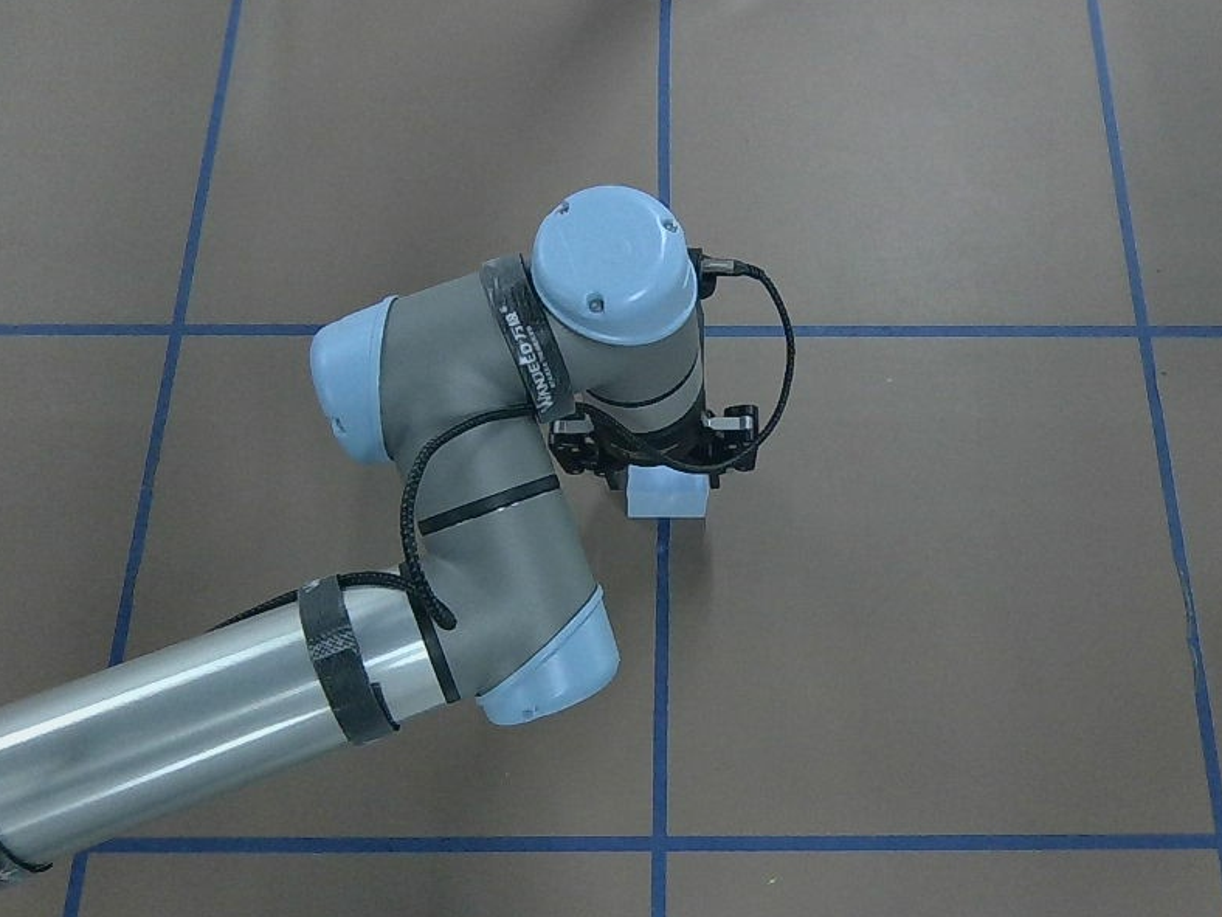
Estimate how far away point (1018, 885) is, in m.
0.754
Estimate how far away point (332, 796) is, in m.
0.765
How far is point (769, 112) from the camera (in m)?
0.980
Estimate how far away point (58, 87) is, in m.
0.978
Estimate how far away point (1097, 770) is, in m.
0.781
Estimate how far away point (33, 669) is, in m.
0.794
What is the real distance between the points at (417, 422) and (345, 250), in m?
0.460
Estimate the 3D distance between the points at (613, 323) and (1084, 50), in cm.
71.6
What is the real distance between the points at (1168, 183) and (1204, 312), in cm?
12.8
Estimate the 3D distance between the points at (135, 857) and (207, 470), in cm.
28.5
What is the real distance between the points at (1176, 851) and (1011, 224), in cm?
51.4
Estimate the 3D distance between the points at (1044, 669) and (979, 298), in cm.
31.1
